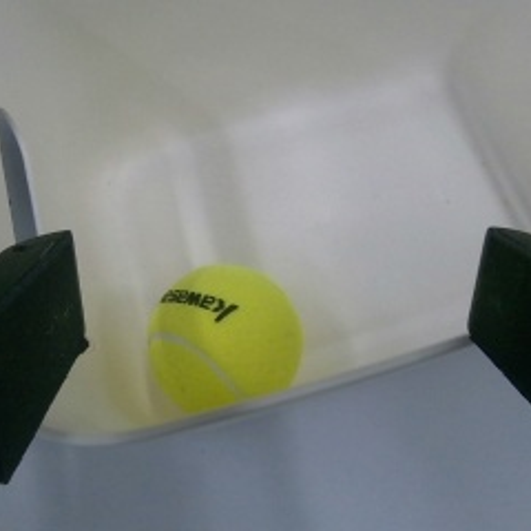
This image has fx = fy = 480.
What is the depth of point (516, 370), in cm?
9.3
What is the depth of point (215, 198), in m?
0.28
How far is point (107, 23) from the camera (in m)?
0.21
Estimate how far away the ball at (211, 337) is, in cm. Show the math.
Real span ≈ 6.0 cm
Edge pixels: (149, 354), (296, 314)
Span in the image = √((296 − 149)² + (354 − 314)²) = 152 px
Distance from the camera = focal length × real span ÷ span in the image = 480 × 6.0 ÷ 152 = 18.9 cm
